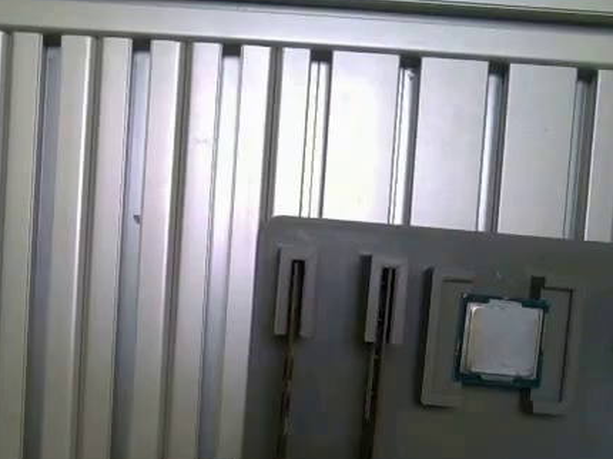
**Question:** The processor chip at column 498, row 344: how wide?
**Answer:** It measures about 3.4 cm.

